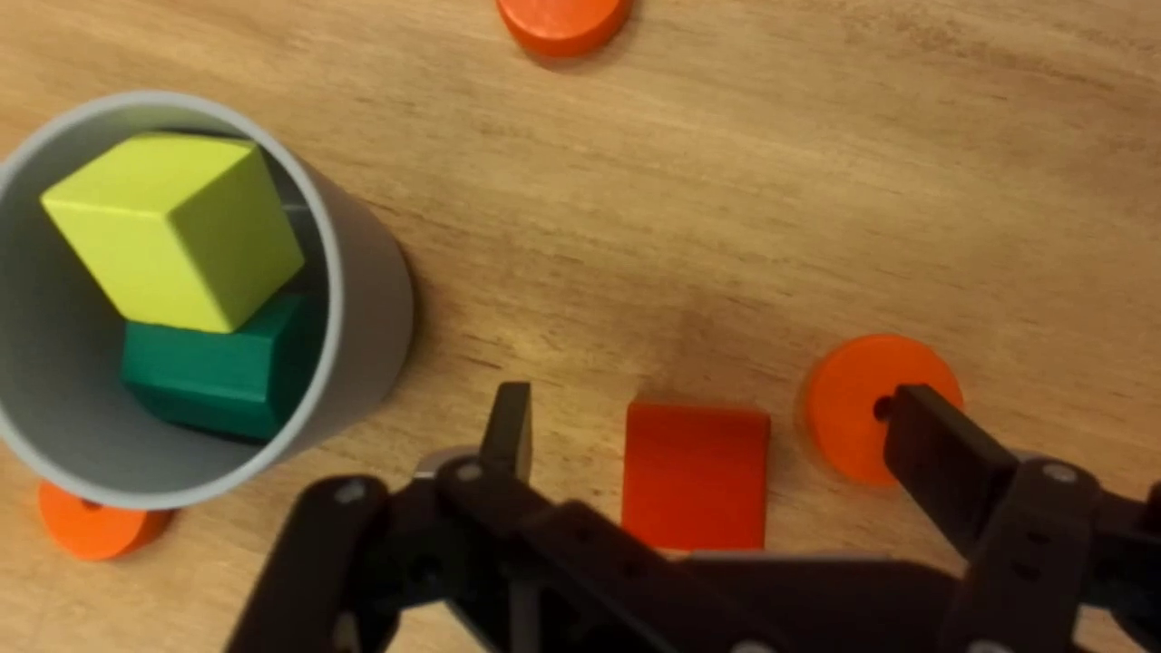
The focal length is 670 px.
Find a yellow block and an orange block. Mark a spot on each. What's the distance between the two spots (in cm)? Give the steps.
Yellow block: at (167, 214), depth: about 12.9 cm
Orange block: at (695, 445), depth: about 15.1 cm
Offset across the image: about 11.7 cm
Depth offset = 15.1 - 12.9 = 2.2 cm
Total distance = sqrt(offset across the image^2 + depth offset^2) = sqrt(11.7^2 + 2.2^2) = 11.9 cm
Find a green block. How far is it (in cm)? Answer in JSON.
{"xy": [215, 382], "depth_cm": 15.5}
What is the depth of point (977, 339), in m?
0.171
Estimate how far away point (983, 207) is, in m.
0.171
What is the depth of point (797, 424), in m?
0.176
